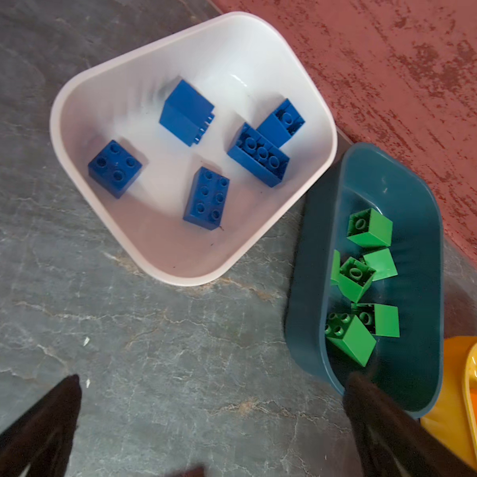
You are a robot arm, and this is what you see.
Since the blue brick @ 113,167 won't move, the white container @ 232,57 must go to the left in the image to meet it.
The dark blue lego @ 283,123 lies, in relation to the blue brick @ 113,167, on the right side of it in the image.
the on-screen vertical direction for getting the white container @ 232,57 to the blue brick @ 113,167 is down
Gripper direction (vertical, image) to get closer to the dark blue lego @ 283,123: up.
